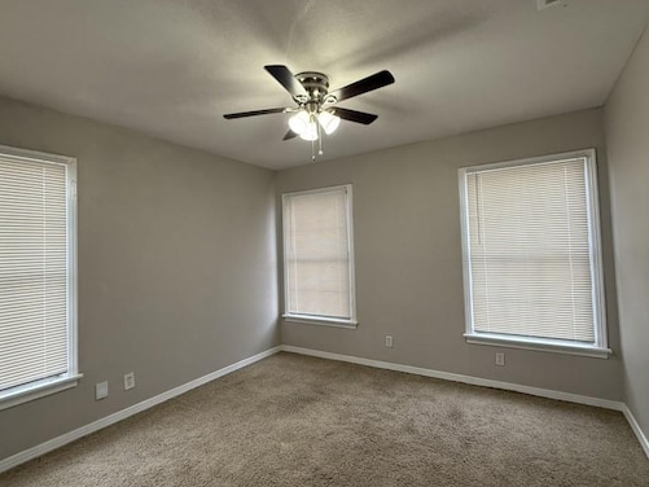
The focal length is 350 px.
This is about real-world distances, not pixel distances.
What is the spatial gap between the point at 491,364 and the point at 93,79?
405 cm

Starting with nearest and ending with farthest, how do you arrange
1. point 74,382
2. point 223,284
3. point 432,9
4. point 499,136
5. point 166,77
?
point 432,9 < point 166,77 < point 74,382 < point 499,136 < point 223,284

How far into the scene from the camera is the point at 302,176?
468cm

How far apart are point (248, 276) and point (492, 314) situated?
9.21 ft

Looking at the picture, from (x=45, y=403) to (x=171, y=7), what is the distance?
281cm

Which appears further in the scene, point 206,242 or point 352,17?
point 206,242

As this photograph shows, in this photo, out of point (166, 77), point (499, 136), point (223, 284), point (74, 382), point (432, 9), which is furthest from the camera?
point (223, 284)

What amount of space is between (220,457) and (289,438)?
507 millimetres

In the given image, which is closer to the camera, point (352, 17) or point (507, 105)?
point (352, 17)

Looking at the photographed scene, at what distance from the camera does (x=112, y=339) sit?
3.02 metres

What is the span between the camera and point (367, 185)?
418 cm

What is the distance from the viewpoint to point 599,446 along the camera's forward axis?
2444 millimetres

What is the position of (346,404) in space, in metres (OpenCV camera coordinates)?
(0.20, 1.46, 3.21)

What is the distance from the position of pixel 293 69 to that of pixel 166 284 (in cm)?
241

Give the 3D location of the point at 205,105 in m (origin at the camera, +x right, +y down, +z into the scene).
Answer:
(-0.92, -1.07, 2.71)

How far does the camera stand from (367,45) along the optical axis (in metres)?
1.94

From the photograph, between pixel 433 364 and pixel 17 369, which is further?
pixel 433 364

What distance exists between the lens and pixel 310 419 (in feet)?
9.74

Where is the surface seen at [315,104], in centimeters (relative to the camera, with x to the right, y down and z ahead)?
(-6, -89, 221)

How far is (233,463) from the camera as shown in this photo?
2.39 m

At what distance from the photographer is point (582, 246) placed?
3.07 m

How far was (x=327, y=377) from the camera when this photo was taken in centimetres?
386

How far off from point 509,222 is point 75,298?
3.86 meters
